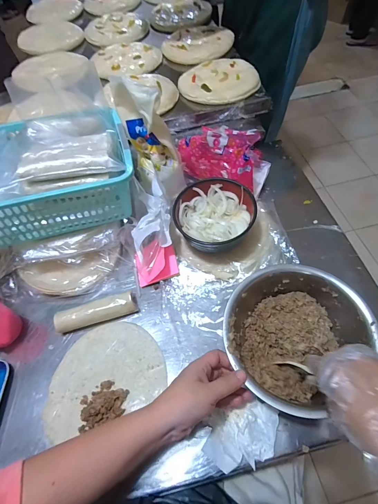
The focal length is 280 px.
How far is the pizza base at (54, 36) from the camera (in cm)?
90.0
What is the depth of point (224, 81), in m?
0.67
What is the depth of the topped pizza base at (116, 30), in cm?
88.5
